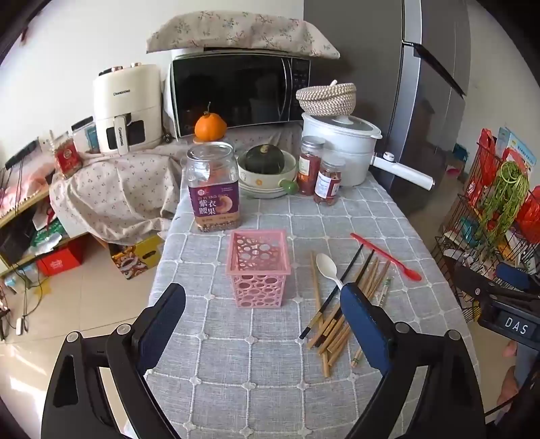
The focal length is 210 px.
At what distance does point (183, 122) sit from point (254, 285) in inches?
19.99

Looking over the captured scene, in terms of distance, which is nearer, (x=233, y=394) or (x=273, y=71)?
(x=233, y=394)

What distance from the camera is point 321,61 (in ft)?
2.18

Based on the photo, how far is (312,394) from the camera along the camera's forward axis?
0.665 ft

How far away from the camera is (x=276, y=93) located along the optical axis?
1.908ft

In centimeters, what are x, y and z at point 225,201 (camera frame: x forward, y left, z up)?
(38.5, 7.3, 5.0)

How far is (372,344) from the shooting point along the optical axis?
68mm

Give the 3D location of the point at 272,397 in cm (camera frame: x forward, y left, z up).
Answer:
(20.2, -1.1, -22.0)

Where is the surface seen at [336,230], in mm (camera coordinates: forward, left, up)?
(443, -161, -6)

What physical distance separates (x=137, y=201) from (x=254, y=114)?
481 millimetres

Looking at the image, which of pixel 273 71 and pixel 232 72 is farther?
pixel 273 71

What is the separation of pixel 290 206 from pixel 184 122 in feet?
1.28

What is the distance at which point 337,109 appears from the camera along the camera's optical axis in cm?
45.3

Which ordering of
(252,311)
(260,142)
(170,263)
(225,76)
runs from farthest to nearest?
(260,142) > (225,76) > (170,263) > (252,311)

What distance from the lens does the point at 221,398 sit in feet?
0.65

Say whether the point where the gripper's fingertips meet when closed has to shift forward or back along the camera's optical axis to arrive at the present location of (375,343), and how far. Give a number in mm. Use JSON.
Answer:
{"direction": "back", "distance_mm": 65}

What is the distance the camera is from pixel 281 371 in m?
0.23

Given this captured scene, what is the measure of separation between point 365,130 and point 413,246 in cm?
32.8

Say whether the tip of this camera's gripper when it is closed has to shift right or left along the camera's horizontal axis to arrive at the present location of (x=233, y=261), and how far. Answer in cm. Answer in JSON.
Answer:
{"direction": "left", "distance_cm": 4.0}

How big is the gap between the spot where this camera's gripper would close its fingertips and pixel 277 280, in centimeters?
12.9

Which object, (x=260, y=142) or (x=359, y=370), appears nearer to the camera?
(x=359, y=370)

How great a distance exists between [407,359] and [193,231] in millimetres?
429

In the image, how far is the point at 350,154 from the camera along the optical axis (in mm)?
485

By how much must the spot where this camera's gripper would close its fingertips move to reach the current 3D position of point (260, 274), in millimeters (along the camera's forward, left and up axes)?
(112, 4, -21)

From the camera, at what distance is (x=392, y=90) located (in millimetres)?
479

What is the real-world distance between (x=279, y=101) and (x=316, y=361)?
2.345 ft

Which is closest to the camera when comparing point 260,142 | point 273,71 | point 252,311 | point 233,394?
point 233,394
